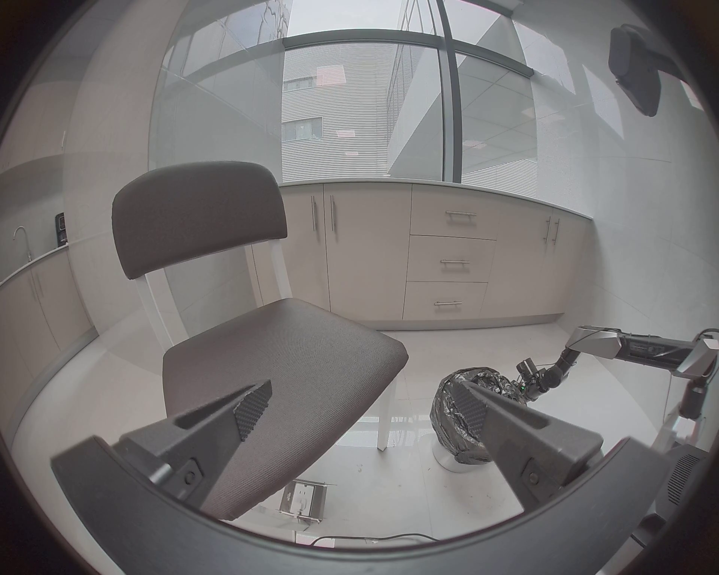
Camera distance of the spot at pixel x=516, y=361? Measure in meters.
0.796
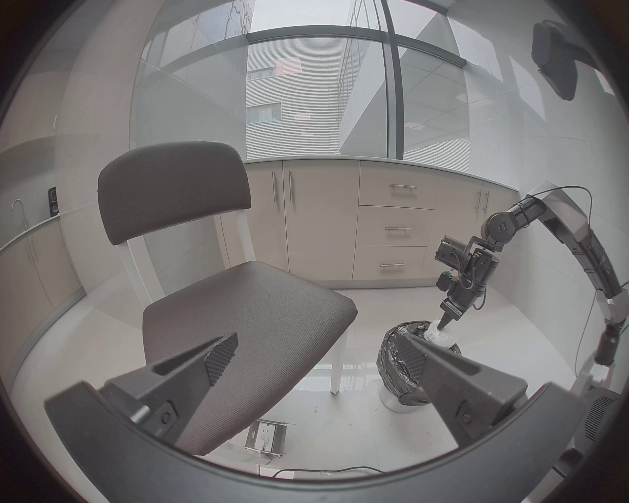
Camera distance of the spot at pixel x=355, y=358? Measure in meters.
0.641
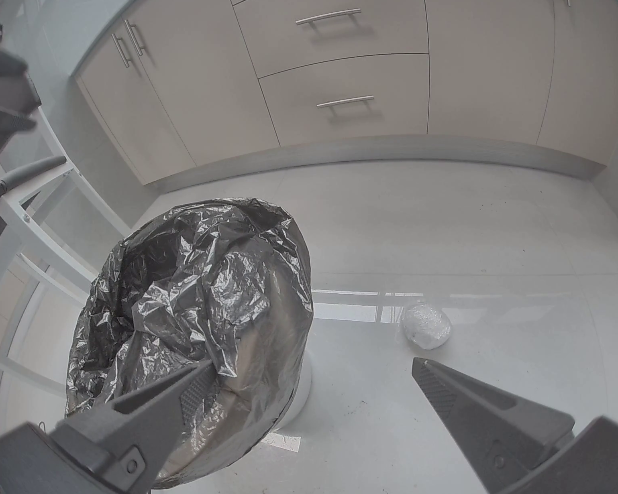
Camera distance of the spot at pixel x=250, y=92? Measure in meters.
0.518
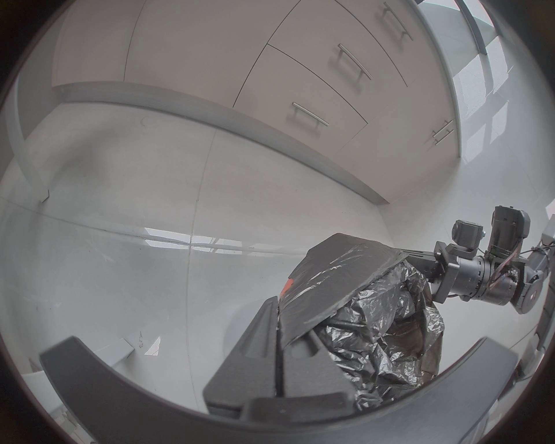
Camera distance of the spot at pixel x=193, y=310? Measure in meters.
0.216
